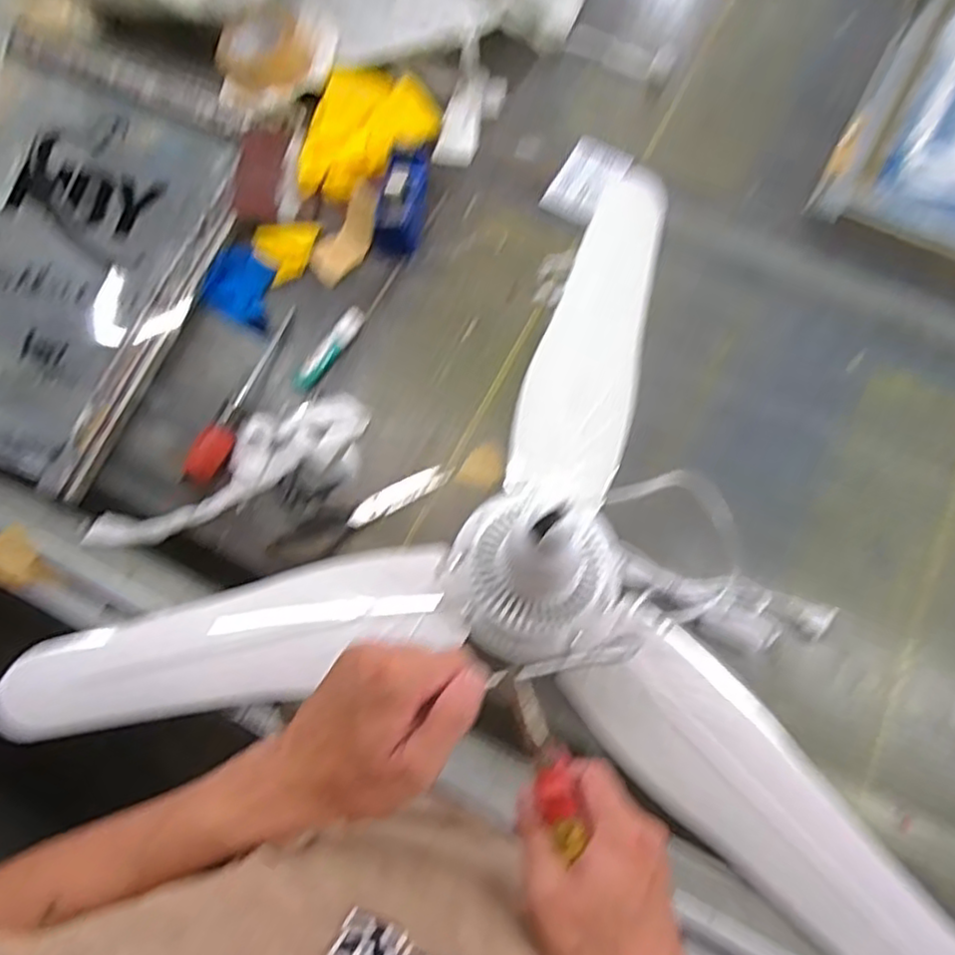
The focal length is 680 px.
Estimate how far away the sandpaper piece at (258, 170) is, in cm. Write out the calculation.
Edges: (266, 129), (253, 222)
Physical size parallel to the image plane ≈ 11.8 cm
Size in pixels = √((266 − 253)² + (222 − 129)²) = 94 px
Distance = focal length × physical size / size in pixels = 680 × 11.8 / 94 = 85.4 cm
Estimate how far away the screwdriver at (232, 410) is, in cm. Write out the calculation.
Edges: (288, 310), (198, 486)
Physical size parallel to the image plane ≈ 22.3 cm
Size in pixels = √((288 − 198)² + (486 − 310)²) = 198 px
Distance = focal length × physical size / size in pixels = 680 × 22.3 / 198 = 76.6 cm
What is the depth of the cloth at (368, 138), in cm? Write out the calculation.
Edges: (304, 135), (439, 135)
Physical size parallel to the image plane ≈ 17.4 cm
Size in pixels = 439 − 304 = 135 px
Distance = focal length × physical size / size in pixels = 680 × 17.4 / 135 = 87.6 cm
